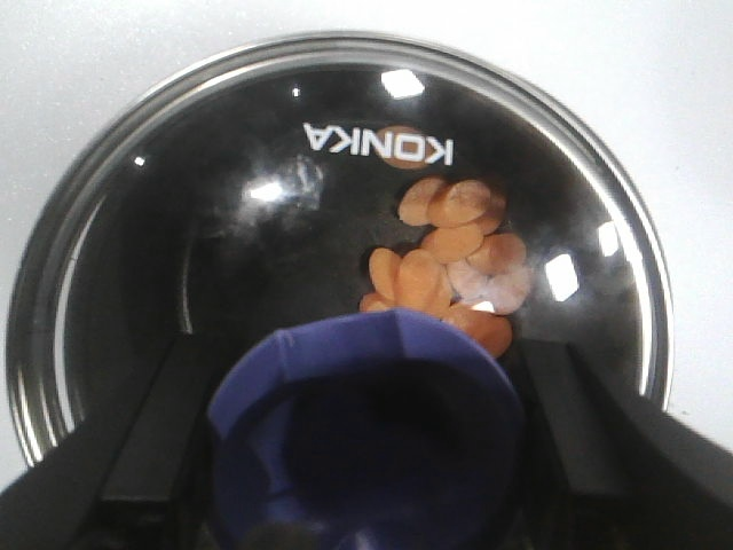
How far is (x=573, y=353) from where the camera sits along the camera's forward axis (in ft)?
0.337

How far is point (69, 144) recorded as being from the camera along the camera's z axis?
0.717 ft

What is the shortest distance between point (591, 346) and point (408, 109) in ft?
0.378

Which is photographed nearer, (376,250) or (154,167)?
(154,167)

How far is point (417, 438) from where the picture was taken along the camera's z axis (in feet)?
0.313

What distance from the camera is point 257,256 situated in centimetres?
22.6

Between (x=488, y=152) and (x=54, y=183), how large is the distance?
169 mm

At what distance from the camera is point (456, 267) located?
0.781ft

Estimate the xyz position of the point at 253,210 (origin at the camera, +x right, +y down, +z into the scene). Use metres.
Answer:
(-0.044, -0.015, 0.219)

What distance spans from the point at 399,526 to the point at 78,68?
0.202 meters

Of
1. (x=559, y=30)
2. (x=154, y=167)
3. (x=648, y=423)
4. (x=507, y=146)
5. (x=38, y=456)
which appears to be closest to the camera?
(x=648, y=423)

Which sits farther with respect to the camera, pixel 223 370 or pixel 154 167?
pixel 154 167

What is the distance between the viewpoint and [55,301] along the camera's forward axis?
0.162 m

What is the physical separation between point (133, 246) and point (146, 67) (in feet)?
0.235

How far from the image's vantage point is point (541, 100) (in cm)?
18.1

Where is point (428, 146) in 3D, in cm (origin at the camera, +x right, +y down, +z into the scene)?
(2.4, -4.0, 21.9)

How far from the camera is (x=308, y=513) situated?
0.309 ft

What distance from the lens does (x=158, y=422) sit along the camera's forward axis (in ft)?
0.273

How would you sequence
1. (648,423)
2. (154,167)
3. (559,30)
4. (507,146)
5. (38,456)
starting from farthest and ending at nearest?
(559,30) > (507,146) > (154,167) > (38,456) > (648,423)

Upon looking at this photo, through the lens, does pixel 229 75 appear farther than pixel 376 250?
No

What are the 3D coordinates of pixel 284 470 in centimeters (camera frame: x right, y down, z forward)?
(-1.4, 3.7, 9.4)

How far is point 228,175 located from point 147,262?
0.044 m

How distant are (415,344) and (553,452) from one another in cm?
2.6
